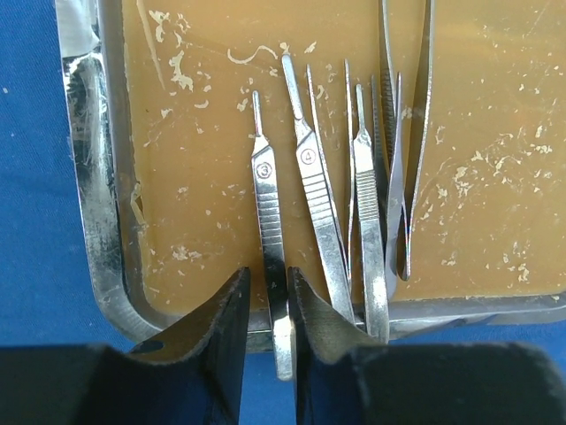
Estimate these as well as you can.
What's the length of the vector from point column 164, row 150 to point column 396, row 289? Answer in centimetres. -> 12 cm
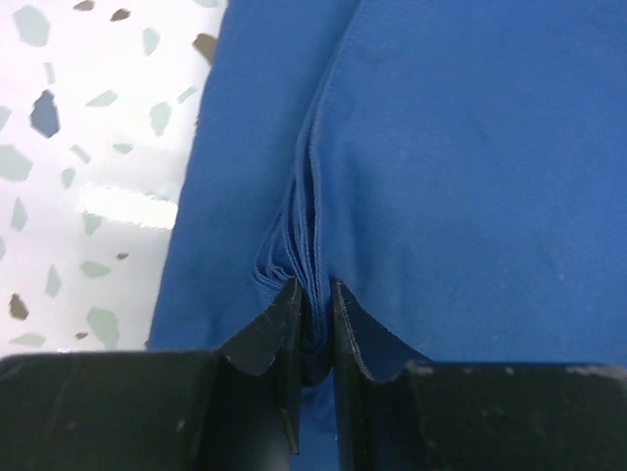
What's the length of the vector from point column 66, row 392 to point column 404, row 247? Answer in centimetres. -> 16 cm
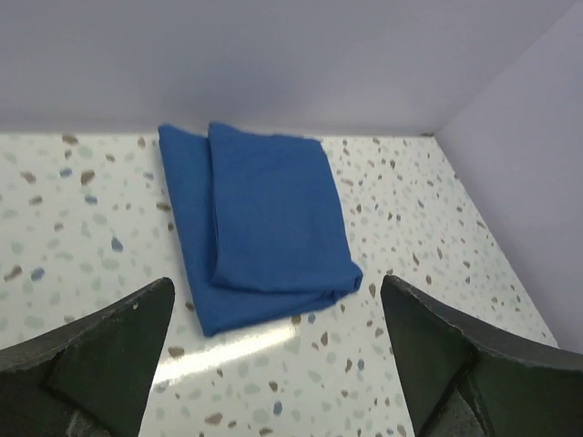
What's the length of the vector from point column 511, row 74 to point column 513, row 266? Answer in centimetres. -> 44 cm
